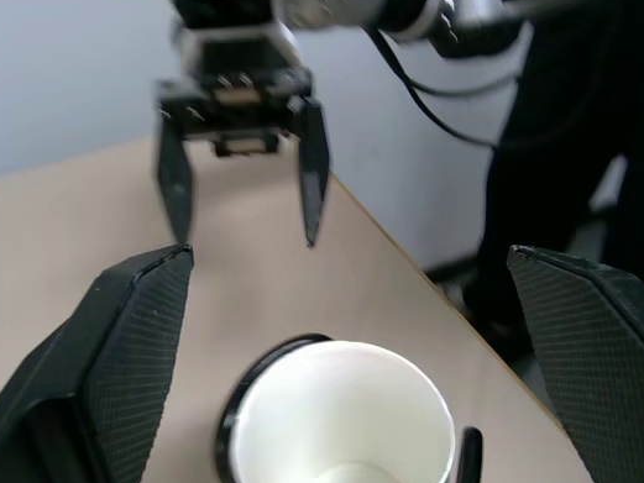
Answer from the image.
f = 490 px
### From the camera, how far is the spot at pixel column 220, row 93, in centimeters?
25.3

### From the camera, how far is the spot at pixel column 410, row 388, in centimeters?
22.0

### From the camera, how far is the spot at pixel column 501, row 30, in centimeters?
35.8

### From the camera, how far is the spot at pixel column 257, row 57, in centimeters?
25.3

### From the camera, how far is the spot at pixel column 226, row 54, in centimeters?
24.8

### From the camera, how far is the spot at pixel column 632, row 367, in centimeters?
7.0

